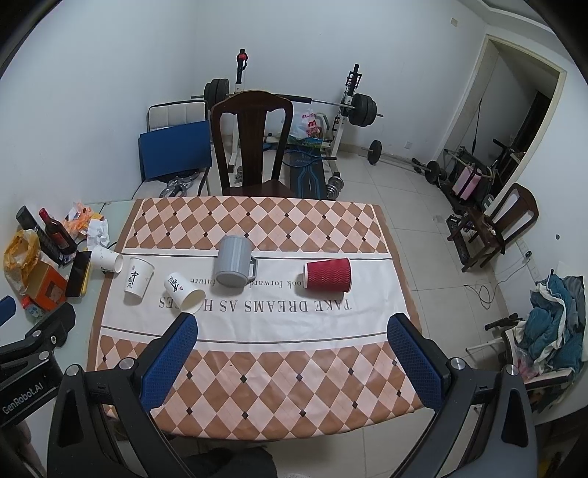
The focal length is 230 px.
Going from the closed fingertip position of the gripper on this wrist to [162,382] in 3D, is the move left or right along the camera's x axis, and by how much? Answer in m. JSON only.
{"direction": "left", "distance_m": 0.056}

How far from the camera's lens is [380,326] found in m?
0.527

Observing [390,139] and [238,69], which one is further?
[390,139]

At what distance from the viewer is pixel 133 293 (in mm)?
439

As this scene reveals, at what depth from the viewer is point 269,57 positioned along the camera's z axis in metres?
1.532

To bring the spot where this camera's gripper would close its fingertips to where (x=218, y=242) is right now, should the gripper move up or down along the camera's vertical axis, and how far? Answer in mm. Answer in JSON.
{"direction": "up", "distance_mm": 55}

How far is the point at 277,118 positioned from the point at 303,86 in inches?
17.27

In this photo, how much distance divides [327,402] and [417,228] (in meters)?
1.891

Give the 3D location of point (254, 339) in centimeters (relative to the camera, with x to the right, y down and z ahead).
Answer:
(-8.4, 20.0, 47.3)

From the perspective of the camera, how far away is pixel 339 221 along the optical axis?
2.371 ft

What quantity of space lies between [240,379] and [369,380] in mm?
292

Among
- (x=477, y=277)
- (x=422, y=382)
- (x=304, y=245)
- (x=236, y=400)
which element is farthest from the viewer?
(x=477, y=277)

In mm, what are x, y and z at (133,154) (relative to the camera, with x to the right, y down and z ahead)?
(-909, -546, 984)

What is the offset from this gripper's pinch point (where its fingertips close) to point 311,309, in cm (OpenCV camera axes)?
(4.5, 10.8, 40.5)

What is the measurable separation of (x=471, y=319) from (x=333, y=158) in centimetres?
190.6

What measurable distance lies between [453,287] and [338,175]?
1.452 meters

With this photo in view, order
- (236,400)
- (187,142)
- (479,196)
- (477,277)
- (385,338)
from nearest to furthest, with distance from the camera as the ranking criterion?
(236,400), (385,338), (187,142), (477,277), (479,196)

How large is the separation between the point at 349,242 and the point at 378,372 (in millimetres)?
384

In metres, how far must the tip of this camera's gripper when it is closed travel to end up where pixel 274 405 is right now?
0.391

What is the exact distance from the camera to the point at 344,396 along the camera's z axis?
0.417 meters

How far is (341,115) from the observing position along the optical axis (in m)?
1.826

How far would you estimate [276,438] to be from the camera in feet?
1.136

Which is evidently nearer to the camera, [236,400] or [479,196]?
[236,400]

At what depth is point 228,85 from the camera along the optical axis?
1.526 m

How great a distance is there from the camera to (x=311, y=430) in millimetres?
365

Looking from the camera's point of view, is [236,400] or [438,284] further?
[438,284]

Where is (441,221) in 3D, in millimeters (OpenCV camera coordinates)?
(1578, -301, 2014)
